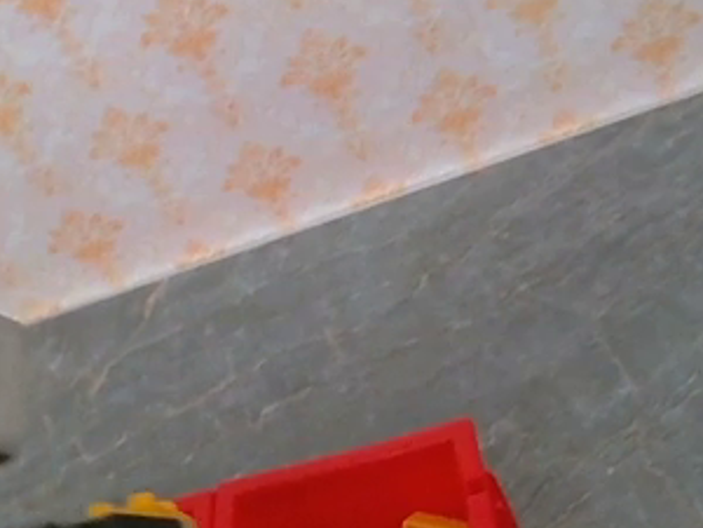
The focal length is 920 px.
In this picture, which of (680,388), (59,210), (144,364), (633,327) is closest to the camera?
(680,388)

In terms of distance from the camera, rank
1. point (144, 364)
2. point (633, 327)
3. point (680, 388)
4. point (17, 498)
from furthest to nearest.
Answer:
point (144, 364) → point (17, 498) → point (633, 327) → point (680, 388)

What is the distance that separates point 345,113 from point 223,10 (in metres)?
0.110

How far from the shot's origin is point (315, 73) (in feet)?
1.988

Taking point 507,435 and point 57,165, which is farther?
point 57,165

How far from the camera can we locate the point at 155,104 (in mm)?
610

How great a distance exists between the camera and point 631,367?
1.562 ft

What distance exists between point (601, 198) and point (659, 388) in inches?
5.85

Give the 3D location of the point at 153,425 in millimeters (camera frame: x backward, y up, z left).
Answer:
(-568, -100, 123)

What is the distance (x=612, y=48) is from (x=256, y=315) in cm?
29.7

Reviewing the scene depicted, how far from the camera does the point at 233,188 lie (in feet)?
2.157

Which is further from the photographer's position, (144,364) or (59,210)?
(59,210)

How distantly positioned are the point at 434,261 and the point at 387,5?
165 mm

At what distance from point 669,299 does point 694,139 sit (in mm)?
133

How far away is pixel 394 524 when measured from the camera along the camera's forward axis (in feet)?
1.378

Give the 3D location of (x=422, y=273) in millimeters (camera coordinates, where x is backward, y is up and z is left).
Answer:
(-578, -6, -45)

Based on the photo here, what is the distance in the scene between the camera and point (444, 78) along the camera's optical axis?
61.6cm

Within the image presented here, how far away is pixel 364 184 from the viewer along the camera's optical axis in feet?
2.172

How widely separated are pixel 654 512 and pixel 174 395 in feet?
0.978

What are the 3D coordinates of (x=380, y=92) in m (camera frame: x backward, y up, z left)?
(-0.618, 0.116, -0.020)

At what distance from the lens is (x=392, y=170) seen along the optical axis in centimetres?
65.7

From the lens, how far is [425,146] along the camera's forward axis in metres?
0.649
